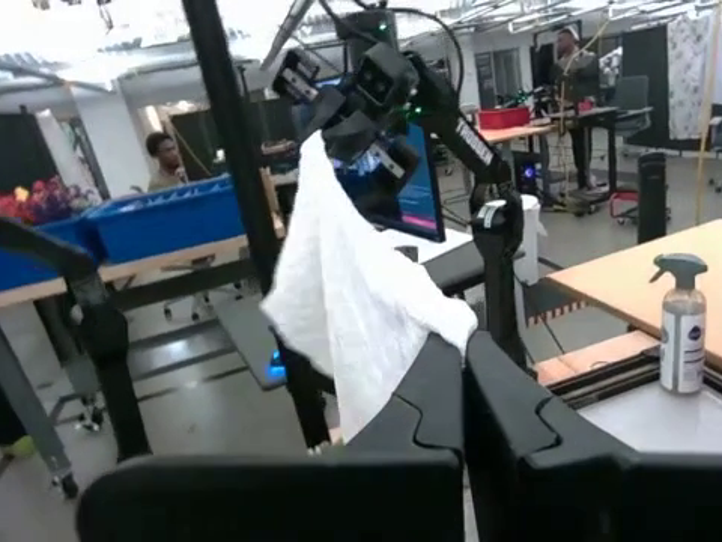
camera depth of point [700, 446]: 28.4 inches.
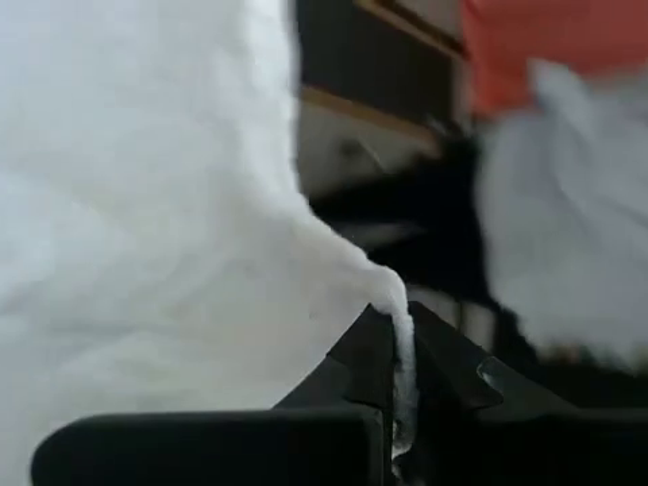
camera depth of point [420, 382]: 3.2 inches.
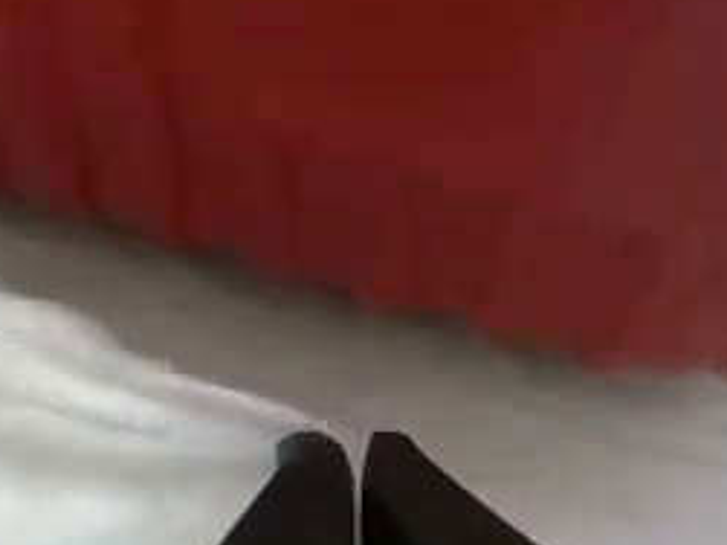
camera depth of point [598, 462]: 10.5 inches.
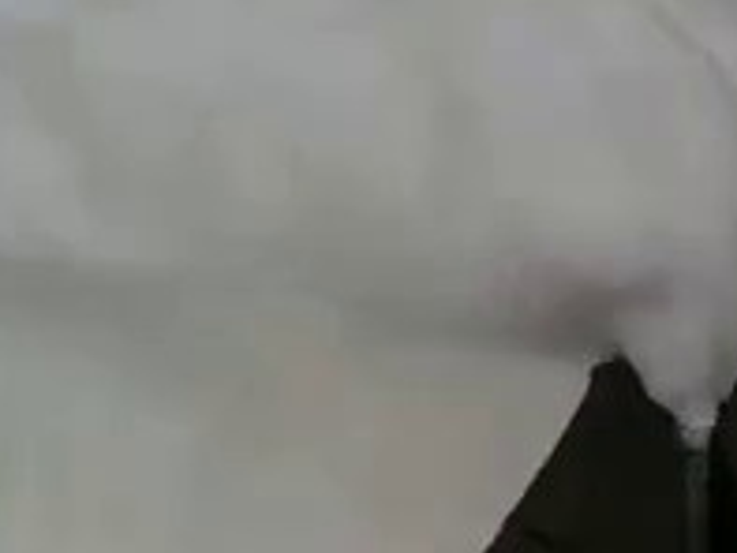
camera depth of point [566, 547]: 2.8 inches.
